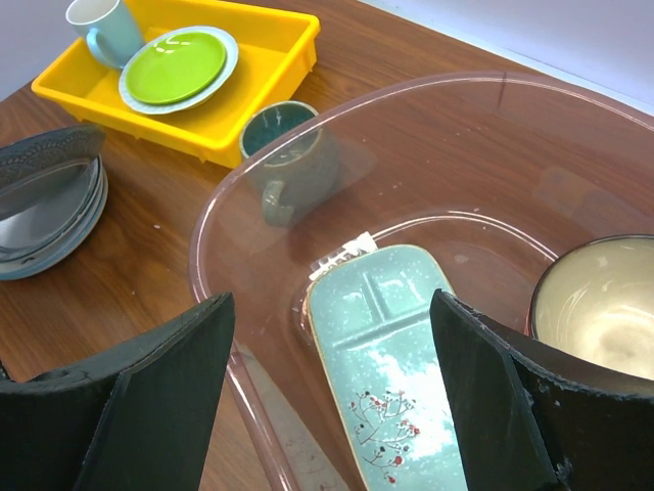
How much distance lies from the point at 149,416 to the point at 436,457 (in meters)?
0.308

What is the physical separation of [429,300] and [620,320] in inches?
6.01

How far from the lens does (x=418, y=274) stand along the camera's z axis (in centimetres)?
39.6

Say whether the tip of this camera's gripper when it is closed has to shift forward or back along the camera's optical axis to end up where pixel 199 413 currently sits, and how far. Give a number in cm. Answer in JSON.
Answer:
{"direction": "back", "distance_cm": 3.8}

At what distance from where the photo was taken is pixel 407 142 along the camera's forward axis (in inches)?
14.13

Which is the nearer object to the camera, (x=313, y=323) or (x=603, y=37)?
(x=313, y=323)

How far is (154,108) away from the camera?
1.787 feet

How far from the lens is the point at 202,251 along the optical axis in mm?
283

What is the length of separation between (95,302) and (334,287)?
11.37 inches

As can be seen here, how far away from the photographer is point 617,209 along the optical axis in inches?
12.73

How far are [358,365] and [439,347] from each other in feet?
0.809

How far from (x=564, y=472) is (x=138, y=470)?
78mm

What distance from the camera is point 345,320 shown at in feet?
1.282

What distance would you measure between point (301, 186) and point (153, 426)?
284 millimetres

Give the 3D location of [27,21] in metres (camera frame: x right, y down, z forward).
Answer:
(-0.517, -0.385, 0.667)

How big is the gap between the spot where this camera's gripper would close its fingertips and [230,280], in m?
0.182

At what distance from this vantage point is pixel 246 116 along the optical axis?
476 millimetres

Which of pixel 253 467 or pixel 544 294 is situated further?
pixel 253 467

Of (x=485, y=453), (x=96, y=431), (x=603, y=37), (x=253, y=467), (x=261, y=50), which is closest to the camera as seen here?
(x=96, y=431)

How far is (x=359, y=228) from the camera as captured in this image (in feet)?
1.432

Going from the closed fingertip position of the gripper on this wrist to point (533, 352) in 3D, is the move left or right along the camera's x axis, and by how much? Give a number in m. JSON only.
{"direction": "right", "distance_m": 0.045}

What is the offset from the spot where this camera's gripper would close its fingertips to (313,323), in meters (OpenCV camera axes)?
(-0.019, 0.050, 0.231)

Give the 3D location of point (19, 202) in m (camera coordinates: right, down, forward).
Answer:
(-0.338, -0.053, 0.425)

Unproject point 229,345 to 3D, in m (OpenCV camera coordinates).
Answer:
(-0.038, 0.033, 0.142)

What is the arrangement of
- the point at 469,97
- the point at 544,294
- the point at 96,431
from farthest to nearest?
the point at 469,97
the point at 544,294
the point at 96,431

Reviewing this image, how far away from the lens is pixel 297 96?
564 mm

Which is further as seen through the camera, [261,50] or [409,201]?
[261,50]
